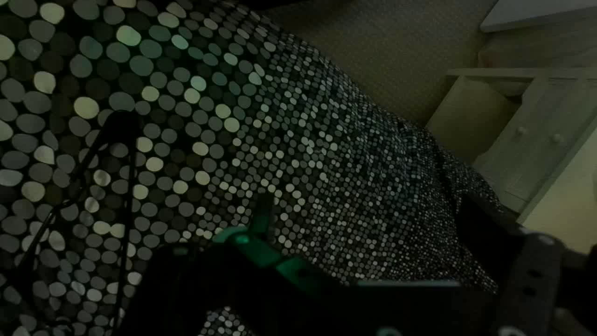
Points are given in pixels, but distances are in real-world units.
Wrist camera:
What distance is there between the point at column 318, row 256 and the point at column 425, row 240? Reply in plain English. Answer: My estimate is 20.4 centimetres.
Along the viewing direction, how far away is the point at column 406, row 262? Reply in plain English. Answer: Around 61.9 centimetres.
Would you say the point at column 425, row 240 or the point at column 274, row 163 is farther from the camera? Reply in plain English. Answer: It would be the point at column 425, row 240.
